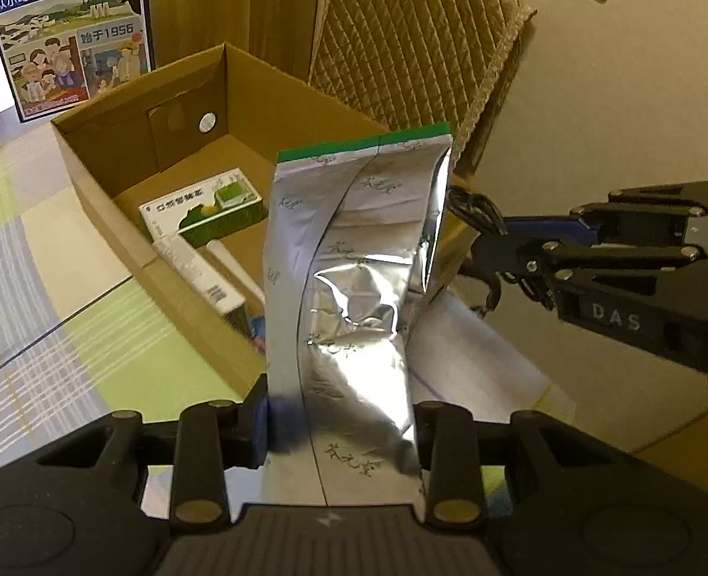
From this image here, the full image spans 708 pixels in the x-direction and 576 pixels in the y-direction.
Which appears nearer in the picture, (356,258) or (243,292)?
(356,258)

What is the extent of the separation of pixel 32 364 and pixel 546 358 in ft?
3.46

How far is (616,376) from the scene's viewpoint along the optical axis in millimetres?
895

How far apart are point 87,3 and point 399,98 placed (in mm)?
589

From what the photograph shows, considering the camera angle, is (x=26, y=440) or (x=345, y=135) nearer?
(x=26, y=440)

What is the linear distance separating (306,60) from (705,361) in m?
1.09

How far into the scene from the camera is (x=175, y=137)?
45.1 centimetres

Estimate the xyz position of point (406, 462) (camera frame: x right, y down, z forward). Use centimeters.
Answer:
(1.3, 4.2, 10.1)

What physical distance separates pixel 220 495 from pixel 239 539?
13 millimetres

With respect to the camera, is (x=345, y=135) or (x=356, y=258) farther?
(x=345, y=135)

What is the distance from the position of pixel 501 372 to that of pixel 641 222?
239mm

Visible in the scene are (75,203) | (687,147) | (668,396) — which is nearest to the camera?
(75,203)

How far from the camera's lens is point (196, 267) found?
33.6 cm

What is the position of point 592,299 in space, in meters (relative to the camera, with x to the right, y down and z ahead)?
(0.086, 0.005, 0.144)

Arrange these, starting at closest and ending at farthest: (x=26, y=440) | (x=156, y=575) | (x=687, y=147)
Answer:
(x=156, y=575), (x=26, y=440), (x=687, y=147)

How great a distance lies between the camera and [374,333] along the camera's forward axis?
11.0 cm

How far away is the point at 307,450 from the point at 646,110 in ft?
2.48

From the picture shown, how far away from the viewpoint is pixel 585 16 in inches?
21.43

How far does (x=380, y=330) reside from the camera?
0.11 meters

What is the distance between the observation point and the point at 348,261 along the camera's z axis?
11.8 cm

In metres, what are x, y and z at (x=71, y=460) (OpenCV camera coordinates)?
(-0.058, 0.037, 0.074)

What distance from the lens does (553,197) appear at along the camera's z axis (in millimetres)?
802

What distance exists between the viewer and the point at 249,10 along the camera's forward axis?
763 mm
